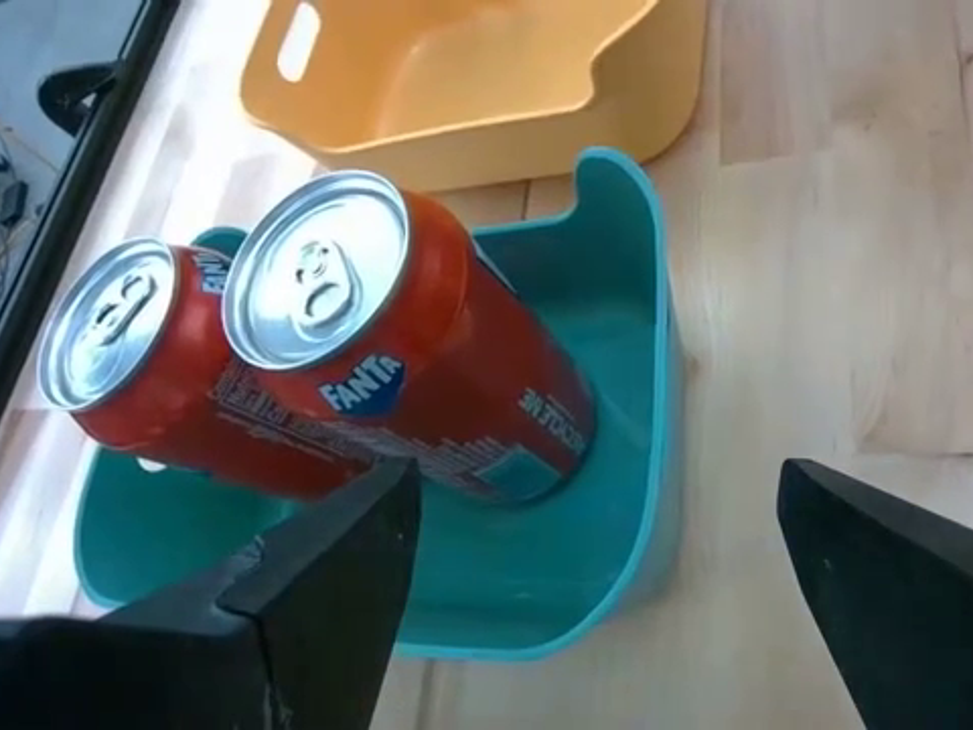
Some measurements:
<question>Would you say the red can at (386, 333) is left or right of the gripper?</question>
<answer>left</answer>
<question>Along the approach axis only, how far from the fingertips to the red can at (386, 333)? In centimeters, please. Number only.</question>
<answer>4</answer>
